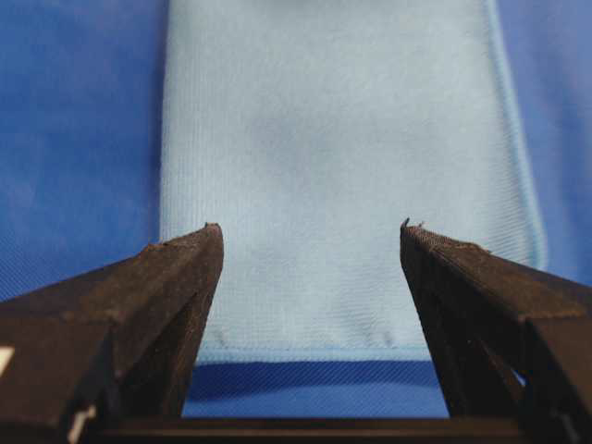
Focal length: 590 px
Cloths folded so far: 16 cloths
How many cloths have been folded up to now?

So far, 16 cloths have been folded.

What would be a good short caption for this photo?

Gripper above a pale cloth

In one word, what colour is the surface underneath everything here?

Blue

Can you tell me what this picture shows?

Two dark gripper fingers reach in over a pale blue-grey cloth that lies flat on a darker blue fabric surface.

How far are the spot at (515, 98) and the towel located at (342, 167) from each other? Answer in a sentence.

The actual distance between the spot at (515, 98) and the towel located at (342, 167) is close to 0.083m.

Please tell me whether the spot at (416, 405) or the spot at (22, 143) is farther from the camera. Answer in a sentence.

Of the spot at (416, 405) and the spot at (22, 143), the camera is farther from the spot at (22, 143).

